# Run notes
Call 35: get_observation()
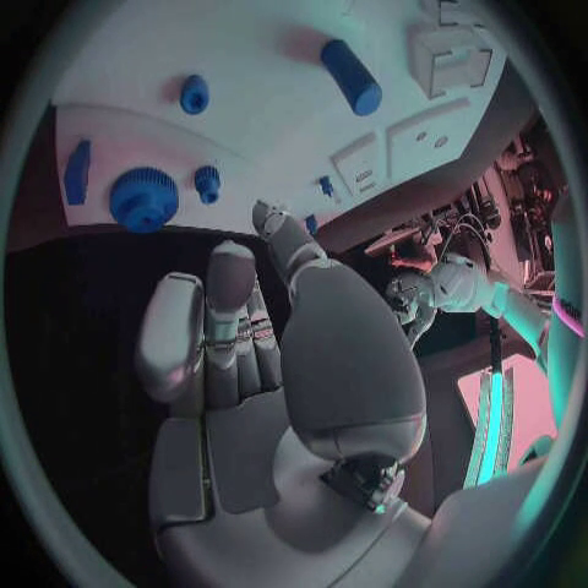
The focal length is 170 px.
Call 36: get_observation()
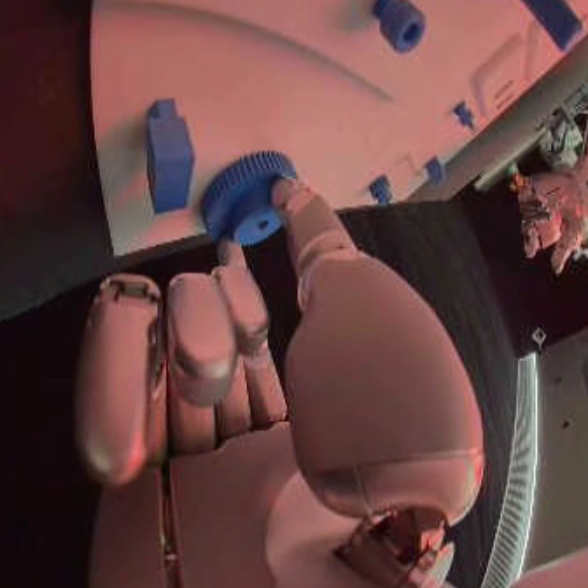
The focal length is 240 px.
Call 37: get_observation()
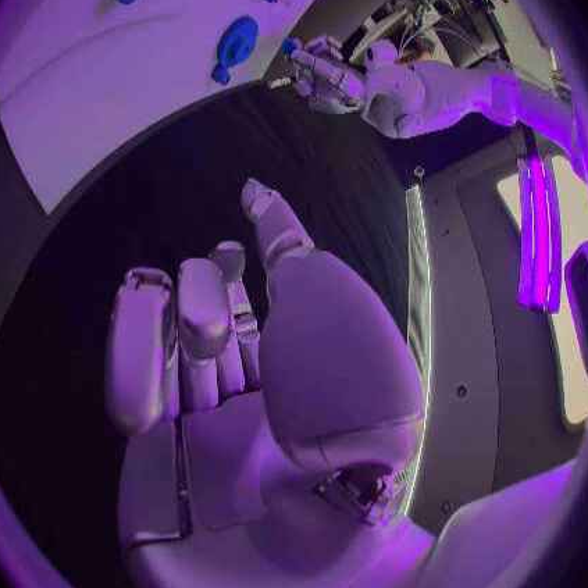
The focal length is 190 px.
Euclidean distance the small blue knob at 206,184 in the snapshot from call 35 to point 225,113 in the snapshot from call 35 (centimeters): 5.1
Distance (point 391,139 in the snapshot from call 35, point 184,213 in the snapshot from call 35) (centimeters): 23.7
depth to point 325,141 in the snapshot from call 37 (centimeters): 111.6
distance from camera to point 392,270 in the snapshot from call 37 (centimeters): 153.8
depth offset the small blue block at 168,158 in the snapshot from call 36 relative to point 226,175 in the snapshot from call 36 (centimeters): -5.5
